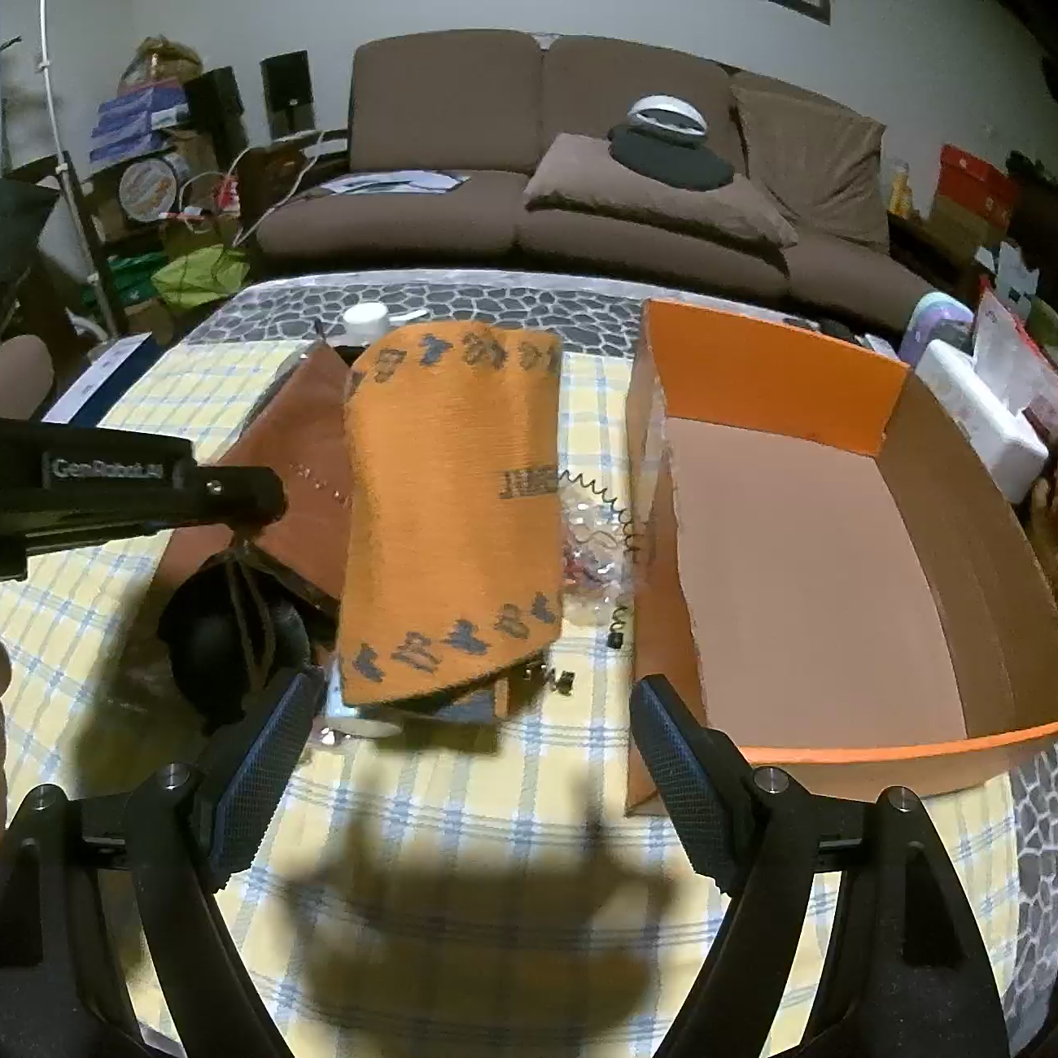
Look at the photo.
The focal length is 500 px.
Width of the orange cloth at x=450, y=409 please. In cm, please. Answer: 7.4
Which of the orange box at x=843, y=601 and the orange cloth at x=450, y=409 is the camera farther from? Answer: orange box
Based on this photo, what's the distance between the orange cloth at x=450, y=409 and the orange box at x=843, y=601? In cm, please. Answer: 25.7
